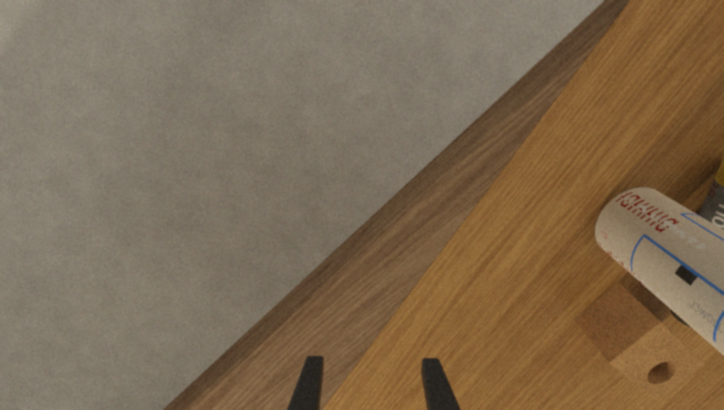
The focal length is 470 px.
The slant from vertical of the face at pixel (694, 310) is 0 degrees.
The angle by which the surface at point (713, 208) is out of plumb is 6 degrees.
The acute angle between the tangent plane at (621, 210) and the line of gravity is 0 degrees.
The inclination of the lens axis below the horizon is 63 degrees.
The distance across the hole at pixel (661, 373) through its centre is 2.2 centimetres.
